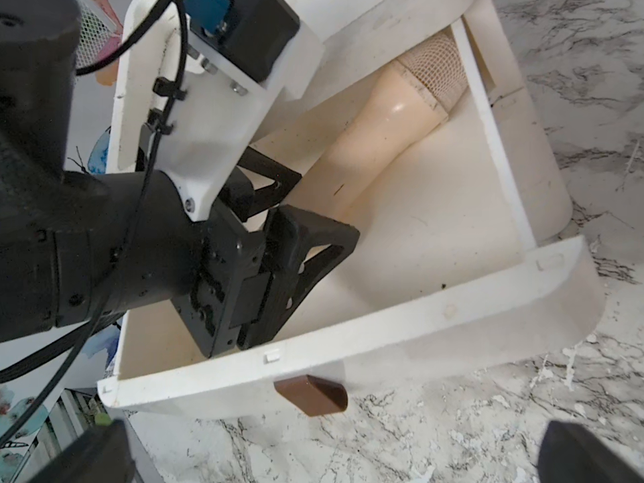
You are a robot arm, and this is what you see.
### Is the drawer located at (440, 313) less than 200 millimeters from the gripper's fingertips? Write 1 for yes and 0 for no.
1

